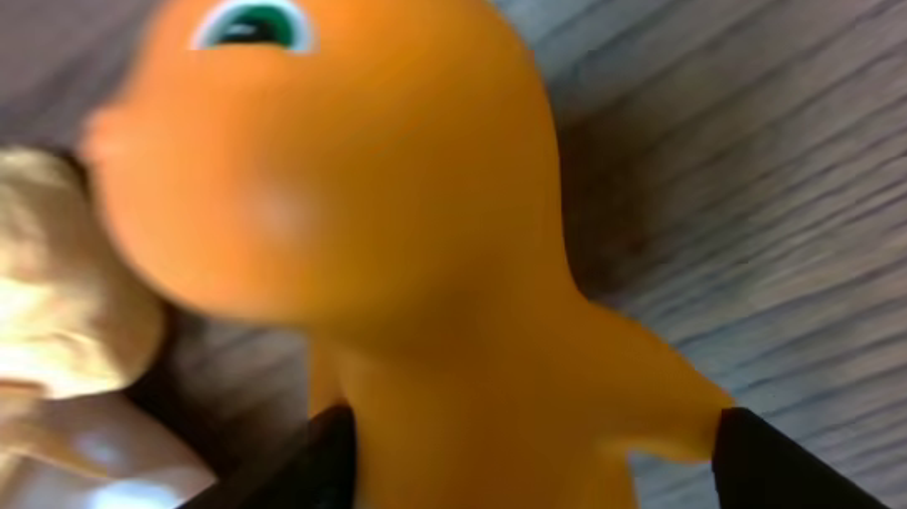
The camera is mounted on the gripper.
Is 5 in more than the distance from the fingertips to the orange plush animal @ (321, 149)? yes
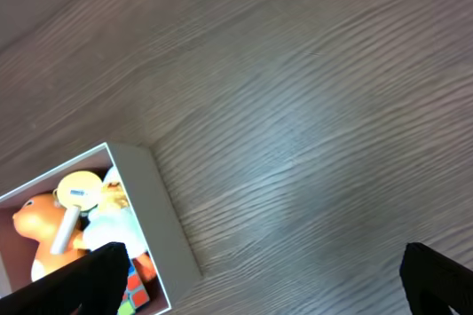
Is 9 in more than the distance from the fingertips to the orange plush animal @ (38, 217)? no
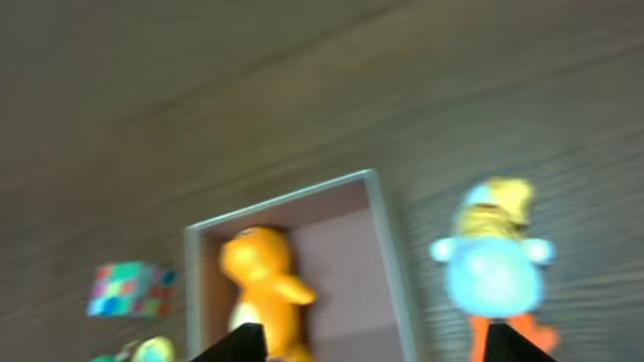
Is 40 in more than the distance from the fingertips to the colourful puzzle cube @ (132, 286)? yes
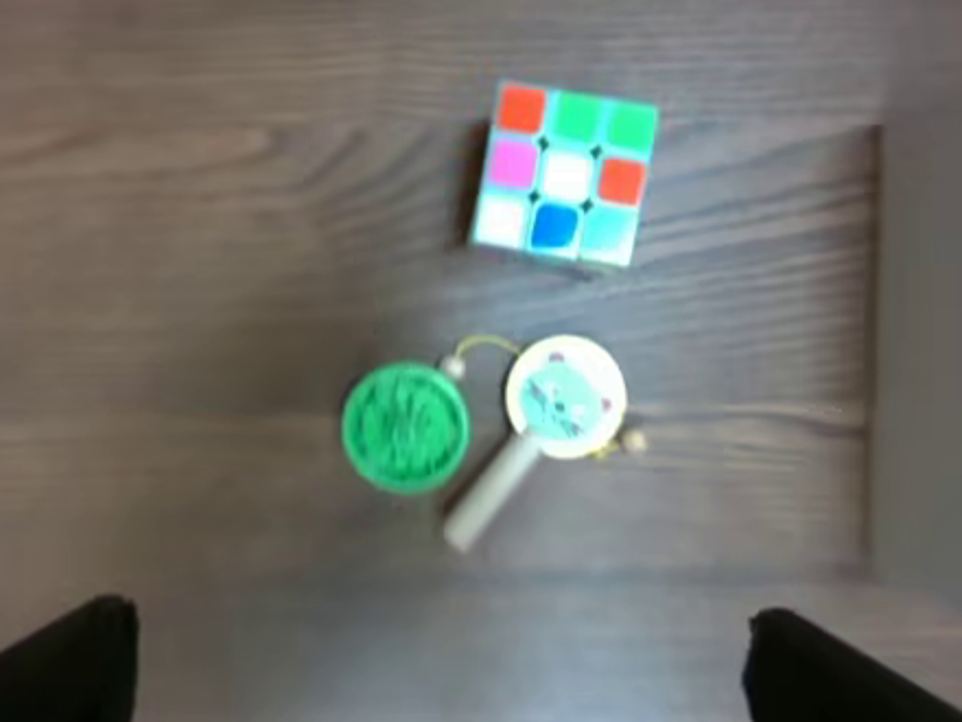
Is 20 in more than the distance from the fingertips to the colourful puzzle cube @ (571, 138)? yes
